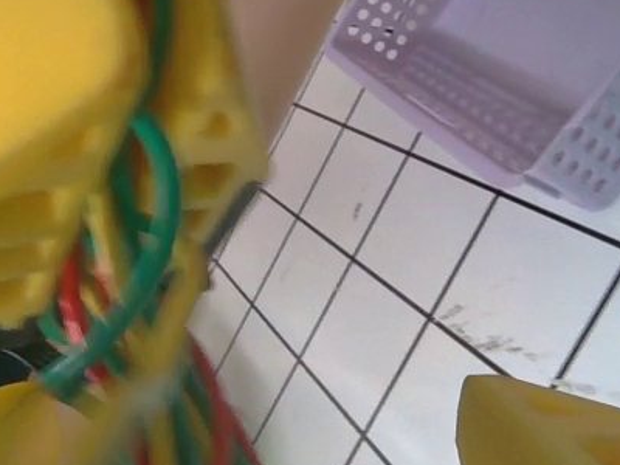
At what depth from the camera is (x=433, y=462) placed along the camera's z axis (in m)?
0.415

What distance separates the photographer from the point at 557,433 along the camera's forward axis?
0.250ft

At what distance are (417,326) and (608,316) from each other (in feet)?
0.436

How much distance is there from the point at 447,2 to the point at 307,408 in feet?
1.192

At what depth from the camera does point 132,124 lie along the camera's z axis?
0.076m

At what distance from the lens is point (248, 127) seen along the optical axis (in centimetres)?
8.6

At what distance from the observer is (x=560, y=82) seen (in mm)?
424

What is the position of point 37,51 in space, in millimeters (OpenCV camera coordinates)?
(-31, -20, 65)

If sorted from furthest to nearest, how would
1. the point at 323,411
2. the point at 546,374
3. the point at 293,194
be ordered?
the point at 293,194 > the point at 323,411 > the point at 546,374

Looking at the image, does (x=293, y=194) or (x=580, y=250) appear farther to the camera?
(x=293, y=194)

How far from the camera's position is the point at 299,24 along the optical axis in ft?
2.372

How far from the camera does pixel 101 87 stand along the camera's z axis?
6.5cm

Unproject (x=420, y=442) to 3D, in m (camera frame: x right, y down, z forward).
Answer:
(0.072, 0.139, 0.428)

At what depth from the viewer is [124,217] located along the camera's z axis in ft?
0.274

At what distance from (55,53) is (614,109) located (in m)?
0.320

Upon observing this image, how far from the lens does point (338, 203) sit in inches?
22.29

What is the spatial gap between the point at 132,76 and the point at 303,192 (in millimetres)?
548

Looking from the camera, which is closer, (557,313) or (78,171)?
(78,171)

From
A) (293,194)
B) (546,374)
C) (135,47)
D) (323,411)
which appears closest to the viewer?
(135,47)

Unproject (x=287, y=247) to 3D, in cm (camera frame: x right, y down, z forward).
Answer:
(-2.3, 1.4, 60.7)

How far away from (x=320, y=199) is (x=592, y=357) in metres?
0.289

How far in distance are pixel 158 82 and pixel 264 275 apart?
550 mm

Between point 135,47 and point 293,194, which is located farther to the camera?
point 293,194
